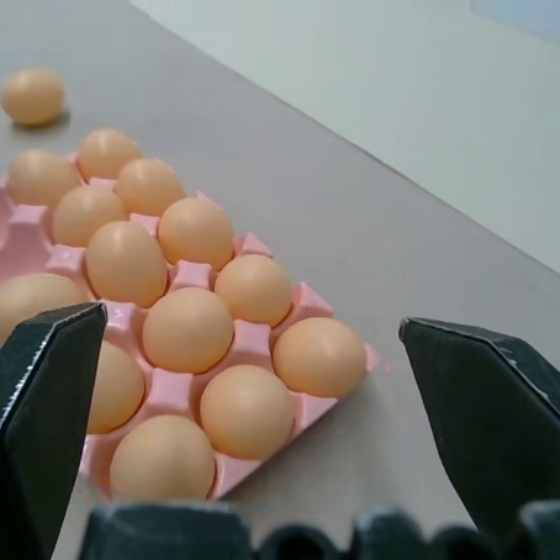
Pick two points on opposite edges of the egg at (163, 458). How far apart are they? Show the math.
Real size ≈ 3.9 cm
Edges: (112, 458), (214, 458)
Size in pixels = 214 - 112 = 102 px
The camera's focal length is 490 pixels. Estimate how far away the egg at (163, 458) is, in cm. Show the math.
Depth = focal length * real size / size in pixels = 490 * 3.9 / 102 = 18.7 cm
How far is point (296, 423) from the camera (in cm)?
20.8
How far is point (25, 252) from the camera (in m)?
0.272
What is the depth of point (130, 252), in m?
0.240
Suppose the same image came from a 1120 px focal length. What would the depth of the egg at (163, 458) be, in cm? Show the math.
Depth = focal length * real size / size in pixels = 1120 * 3.9 / 102 = 42.8 cm
